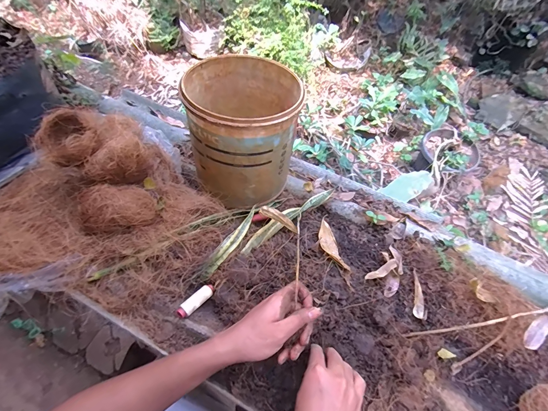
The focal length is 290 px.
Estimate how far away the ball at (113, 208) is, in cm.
43.4
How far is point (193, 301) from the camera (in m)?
0.41
